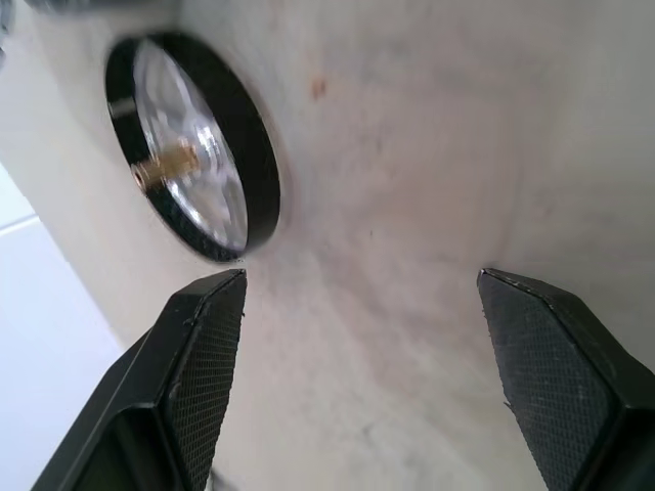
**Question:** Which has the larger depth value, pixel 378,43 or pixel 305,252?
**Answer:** Pixel 305,252

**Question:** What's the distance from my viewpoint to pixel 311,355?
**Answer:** Around 7.1 inches

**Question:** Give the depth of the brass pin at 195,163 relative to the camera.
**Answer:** Around 5.9 inches

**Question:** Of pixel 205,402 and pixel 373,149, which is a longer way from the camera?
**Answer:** Pixel 373,149

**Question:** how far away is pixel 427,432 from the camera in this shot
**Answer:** Around 5.7 inches

